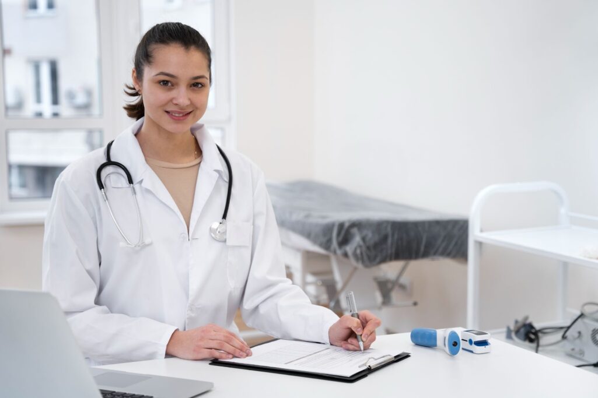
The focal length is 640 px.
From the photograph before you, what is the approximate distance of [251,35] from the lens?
4098 millimetres

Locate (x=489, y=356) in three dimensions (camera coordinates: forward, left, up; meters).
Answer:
(1.11, -0.33, -0.28)

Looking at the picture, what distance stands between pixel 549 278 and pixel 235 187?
1373 millimetres

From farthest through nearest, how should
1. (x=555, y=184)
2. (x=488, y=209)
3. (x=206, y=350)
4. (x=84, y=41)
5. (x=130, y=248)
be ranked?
1. (x=84, y=41)
2. (x=488, y=209)
3. (x=555, y=184)
4. (x=130, y=248)
5. (x=206, y=350)

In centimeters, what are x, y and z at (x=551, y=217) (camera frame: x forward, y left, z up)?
(228, -90, -6)

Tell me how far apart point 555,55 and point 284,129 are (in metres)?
2.26

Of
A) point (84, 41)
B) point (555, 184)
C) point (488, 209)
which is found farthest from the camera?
point (84, 41)

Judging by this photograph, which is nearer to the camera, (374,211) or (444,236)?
(444,236)

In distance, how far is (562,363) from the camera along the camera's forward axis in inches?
42.2

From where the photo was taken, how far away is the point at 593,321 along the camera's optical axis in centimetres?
181

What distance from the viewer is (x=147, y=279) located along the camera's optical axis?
1.35 metres

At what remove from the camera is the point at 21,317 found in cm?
66

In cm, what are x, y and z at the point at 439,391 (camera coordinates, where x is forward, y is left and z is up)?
(94, -21, -28)

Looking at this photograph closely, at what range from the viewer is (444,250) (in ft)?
7.76

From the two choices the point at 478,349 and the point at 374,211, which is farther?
the point at 374,211

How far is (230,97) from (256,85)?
196mm

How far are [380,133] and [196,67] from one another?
2197 millimetres

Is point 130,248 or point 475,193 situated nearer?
point 130,248

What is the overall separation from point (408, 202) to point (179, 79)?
2.06 m

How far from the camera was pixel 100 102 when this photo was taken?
3.91 metres

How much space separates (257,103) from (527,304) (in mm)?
2320

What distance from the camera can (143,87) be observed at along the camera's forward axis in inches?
54.6

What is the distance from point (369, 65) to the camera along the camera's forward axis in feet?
11.6
